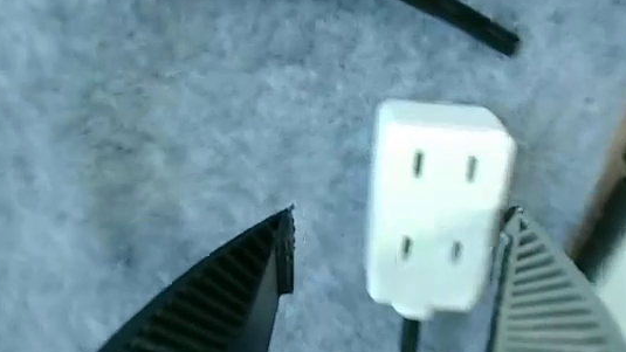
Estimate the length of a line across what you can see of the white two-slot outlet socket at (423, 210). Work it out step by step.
Real size ~ 2.8 cm
Edge pixels: (369, 206), (496, 216)
Apparent size = sqrt((496 - 369)**2 + (216 - 206)**2) = 127 px
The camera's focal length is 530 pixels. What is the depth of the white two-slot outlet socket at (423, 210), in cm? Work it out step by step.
Distance from the camera = focal length * real size / apparent size = 530 * 2.8 / 127 = 11.7 cm
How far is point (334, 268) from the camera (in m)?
0.15
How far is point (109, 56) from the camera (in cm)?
12.3
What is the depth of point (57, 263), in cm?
15.2
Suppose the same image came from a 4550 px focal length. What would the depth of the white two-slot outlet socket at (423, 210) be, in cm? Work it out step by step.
Distance from the camera = focal length * real size / apparent size = 4550 * 2.8 / 127 = 100.3 cm
